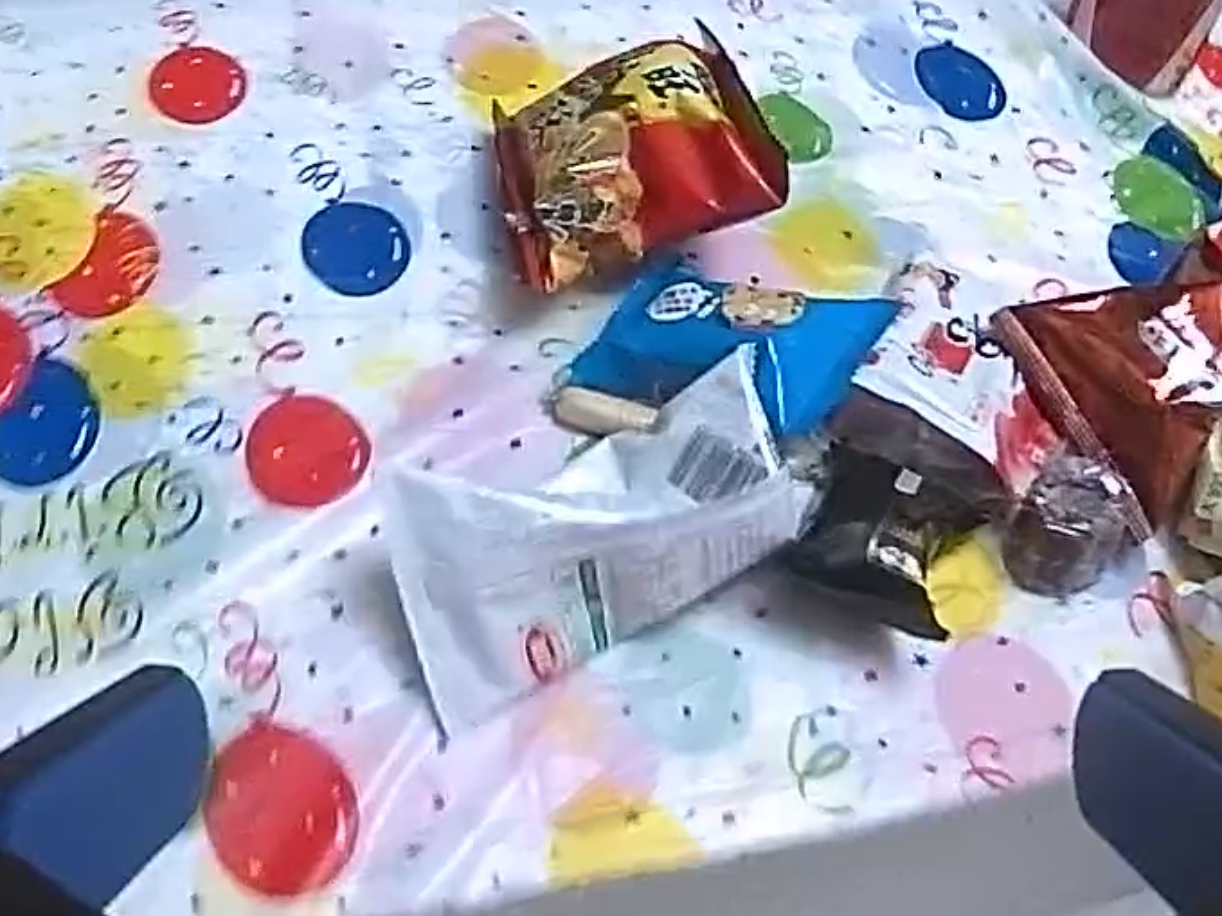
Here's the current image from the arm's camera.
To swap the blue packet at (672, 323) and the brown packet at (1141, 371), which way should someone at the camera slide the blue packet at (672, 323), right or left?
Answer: Right.
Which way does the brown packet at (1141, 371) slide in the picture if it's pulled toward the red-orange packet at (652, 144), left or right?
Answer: Left.
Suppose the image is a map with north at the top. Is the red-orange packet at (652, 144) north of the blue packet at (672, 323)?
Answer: Yes.
